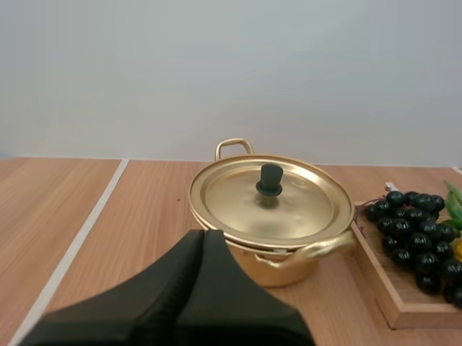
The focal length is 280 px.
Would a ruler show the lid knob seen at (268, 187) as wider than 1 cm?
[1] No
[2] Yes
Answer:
[2] Yes
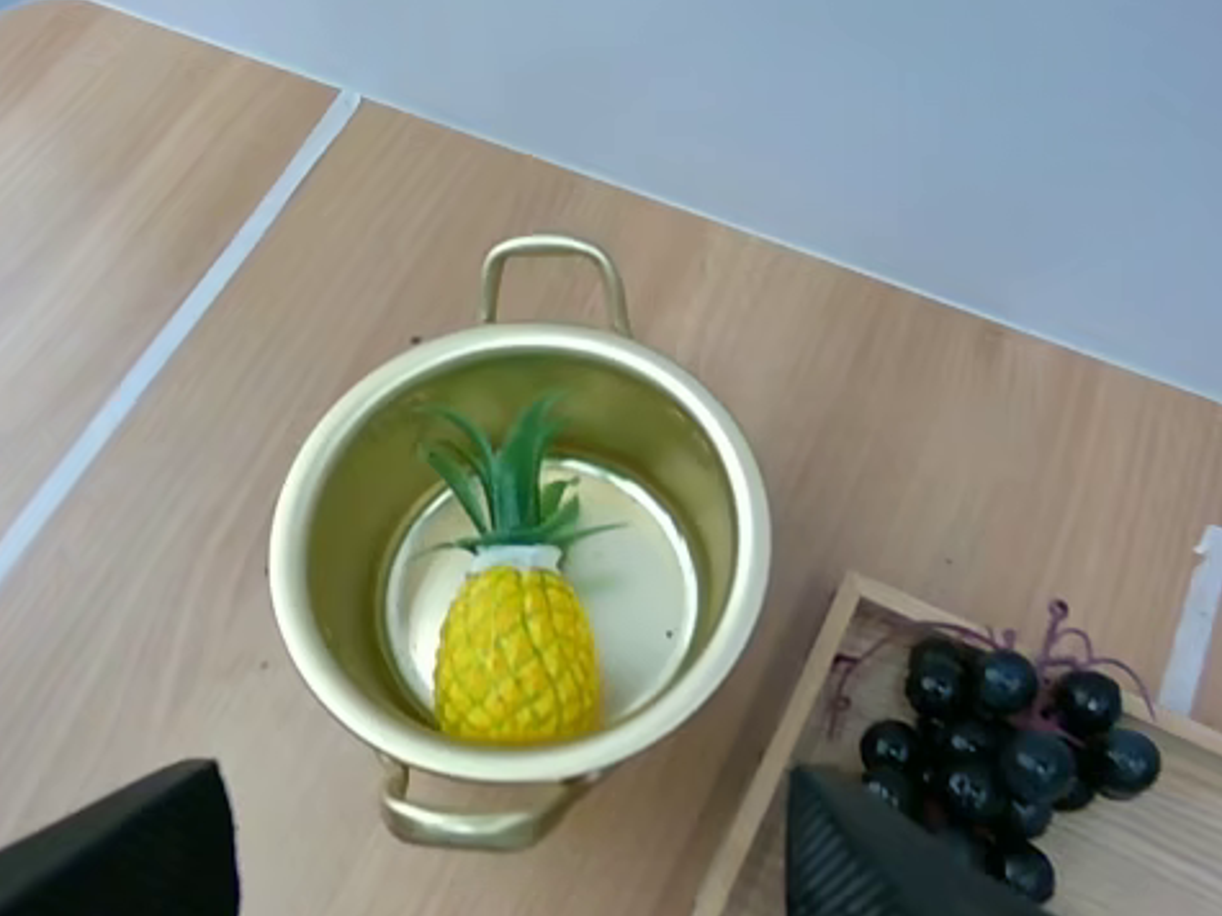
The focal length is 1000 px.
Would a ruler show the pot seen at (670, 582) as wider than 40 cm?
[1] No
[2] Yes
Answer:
[1] No
